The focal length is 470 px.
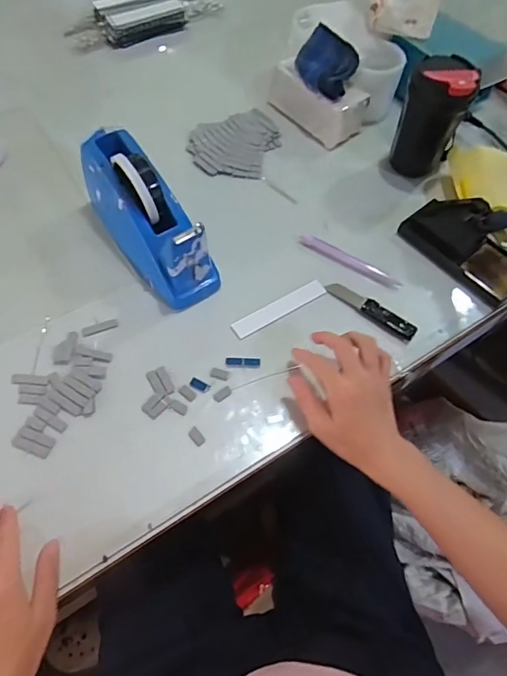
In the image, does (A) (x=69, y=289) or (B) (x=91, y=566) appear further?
(A) (x=69, y=289)

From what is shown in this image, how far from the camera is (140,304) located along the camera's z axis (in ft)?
1.83

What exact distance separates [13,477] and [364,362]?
36.2 cm

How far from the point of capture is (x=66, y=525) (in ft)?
1.44

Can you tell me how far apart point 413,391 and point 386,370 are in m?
0.64

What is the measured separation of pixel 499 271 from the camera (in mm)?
597

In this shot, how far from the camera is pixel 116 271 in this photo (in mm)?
578

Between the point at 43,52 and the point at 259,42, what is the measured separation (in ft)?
1.24

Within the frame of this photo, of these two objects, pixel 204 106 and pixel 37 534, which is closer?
pixel 37 534

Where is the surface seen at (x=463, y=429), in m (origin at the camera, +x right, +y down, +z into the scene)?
(0.423, 0.184, 0.943)

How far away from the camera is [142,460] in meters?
0.48

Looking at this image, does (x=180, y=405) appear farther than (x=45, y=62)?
No

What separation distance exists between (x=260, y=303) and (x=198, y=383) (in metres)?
0.13

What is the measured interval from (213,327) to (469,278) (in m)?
0.33

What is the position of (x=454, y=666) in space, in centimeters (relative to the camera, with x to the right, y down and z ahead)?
(47.0, 76.9, 109.6)

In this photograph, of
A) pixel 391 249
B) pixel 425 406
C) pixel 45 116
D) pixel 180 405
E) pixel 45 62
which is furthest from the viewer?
pixel 425 406

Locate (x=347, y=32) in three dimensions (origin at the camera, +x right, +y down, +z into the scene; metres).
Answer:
(0.139, -0.450, 0.690)

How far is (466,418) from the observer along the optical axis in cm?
93.8

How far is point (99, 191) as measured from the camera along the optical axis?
56.1 centimetres

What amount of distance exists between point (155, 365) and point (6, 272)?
226mm

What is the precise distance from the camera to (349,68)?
66.4 cm

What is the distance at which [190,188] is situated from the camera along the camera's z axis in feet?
2.15

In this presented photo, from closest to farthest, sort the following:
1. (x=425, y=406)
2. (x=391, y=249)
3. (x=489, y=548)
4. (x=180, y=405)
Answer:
(x=489, y=548) < (x=180, y=405) < (x=391, y=249) < (x=425, y=406)
